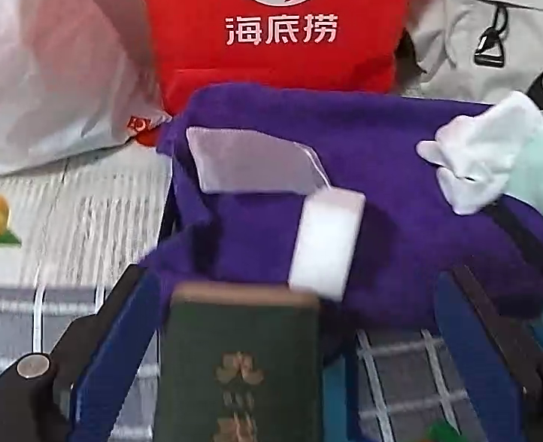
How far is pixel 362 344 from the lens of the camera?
28.5 centimetres

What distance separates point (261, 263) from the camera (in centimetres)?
32.0

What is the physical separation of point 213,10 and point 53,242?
8.93 inches

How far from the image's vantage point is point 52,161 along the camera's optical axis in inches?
14.32

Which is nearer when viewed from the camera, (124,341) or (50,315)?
(124,341)

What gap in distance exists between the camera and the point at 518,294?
26.7cm

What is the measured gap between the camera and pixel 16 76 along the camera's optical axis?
280 millimetres

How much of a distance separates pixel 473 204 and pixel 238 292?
21.1 cm

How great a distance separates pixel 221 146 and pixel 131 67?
0.459ft

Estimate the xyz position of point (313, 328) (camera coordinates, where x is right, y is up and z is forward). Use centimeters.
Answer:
(2.1, -5.5, 23.2)

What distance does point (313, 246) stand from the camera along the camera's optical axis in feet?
0.803

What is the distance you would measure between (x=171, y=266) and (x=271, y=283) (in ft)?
0.239

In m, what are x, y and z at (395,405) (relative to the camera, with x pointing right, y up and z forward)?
(0.073, -0.115, 0.260)

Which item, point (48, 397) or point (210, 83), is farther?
point (210, 83)

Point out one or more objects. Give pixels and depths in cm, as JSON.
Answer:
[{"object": "green book", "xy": [238, 404], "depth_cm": 20.3}, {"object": "purple cloth", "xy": [402, 223], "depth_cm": 34.5}, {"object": "bed", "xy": [65, 208], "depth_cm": 35.5}, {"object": "white sponge", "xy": [327, 243], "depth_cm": 24.3}, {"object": "grey pouch", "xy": [539, 50], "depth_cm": 37.4}]

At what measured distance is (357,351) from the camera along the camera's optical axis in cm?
28.3

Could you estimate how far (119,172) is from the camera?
1.255 ft
